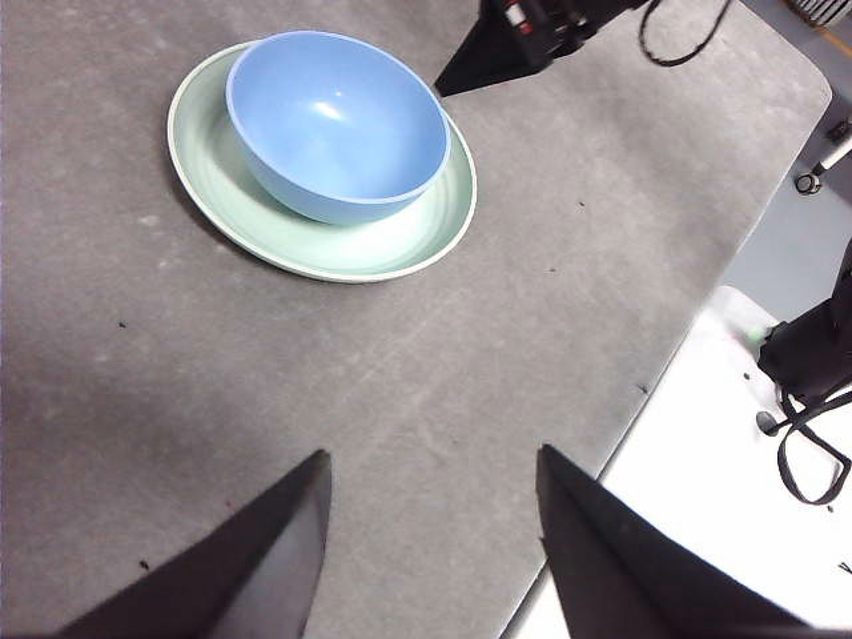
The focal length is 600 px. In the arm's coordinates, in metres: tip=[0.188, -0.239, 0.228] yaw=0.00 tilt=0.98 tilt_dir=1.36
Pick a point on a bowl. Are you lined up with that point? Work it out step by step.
Bowl: pixel (334, 128)
Going straight down, the gripper lands at: (309, 617)
Gap right in the image ≈ -0.021 m, after correcting for the viewing angle (in raw pixels, the point is right of the landing spot)
Gap up in the image ≈ 0.304 m
Image right, in the arm's axes = (cos(yaw), sin(yaw)) = (cos(0.00), sin(0.00)) = (1.000, 0.000)
Image up, in the arm's axes = (-sin(yaw), cos(yaw)) = (0.000, 1.000)
Move = gap right × image right + gap up × image up = -0.021 × (1.000, 0.000) + 0.304 × (0.000, 1.000) = (-0.021, 0.304) m
Goal = tip + move = (0.188, -0.239) + (-0.021, 0.304) = (0.167, 0.065) m
Length of the move = √((-0.021)² + 0.304²) = 0.305 m
Lined up (within 0.02 m)? 0.305 ≥ 0.02, so no
